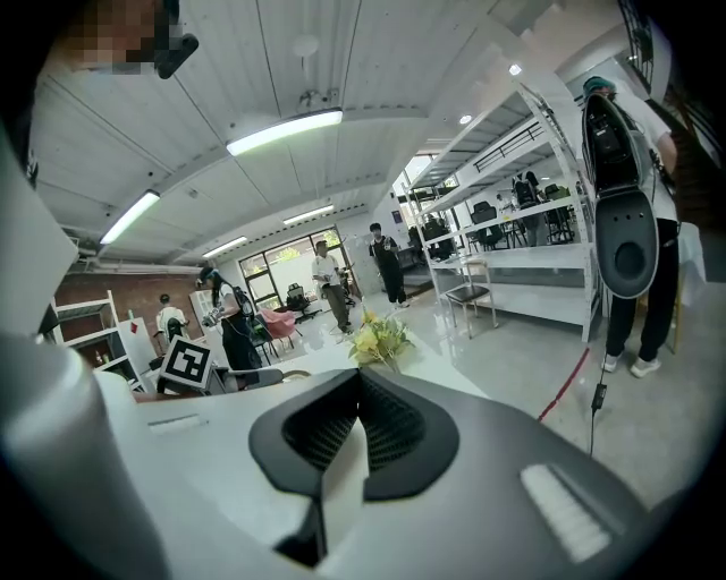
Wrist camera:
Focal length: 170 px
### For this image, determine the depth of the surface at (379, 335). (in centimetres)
38 centimeters.

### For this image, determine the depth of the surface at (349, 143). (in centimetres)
220 centimeters.

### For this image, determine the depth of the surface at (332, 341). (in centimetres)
274 centimeters.

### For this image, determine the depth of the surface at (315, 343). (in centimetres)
283 centimeters.

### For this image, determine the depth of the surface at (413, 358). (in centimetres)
37 centimeters.

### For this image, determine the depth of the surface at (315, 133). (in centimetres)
177 centimeters.

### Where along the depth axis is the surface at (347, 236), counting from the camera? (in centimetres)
470 centimeters.

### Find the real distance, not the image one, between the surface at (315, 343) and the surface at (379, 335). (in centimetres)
272 centimeters.

